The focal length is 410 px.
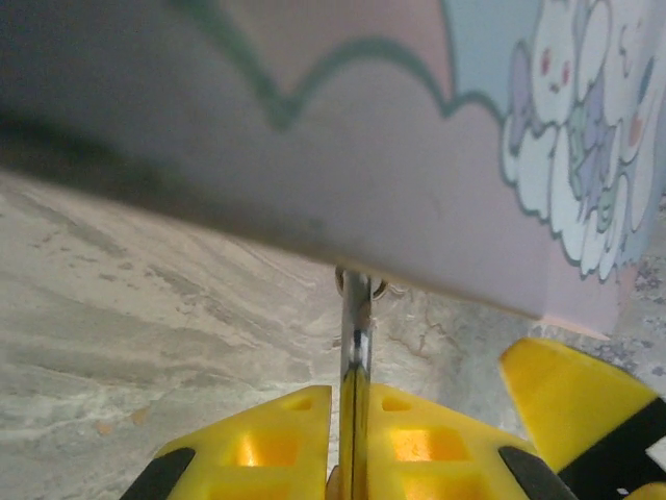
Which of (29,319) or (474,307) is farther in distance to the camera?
(474,307)

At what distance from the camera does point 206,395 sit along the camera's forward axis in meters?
0.108

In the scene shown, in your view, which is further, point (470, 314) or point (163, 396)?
point (470, 314)

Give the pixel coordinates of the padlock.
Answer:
[354,345]

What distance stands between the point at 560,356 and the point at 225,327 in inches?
5.75

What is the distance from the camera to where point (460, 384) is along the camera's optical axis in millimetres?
237

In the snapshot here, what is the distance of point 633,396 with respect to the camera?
0.556 ft

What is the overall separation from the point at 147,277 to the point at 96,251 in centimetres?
1.2

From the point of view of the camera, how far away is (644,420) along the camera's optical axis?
0.169 metres

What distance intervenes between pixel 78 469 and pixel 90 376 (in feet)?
0.070

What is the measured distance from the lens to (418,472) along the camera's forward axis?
0.186 feet

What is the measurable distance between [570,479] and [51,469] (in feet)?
0.623

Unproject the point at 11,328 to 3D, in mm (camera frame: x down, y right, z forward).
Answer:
(14, -59, 73)

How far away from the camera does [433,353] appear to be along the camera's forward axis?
0.202 meters

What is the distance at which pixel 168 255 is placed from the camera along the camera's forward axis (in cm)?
9.2

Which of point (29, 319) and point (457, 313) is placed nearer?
point (29, 319)

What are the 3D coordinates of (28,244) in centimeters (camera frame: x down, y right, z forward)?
(-0.1, -5.5, 7.2)

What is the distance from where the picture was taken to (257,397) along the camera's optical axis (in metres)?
0.121
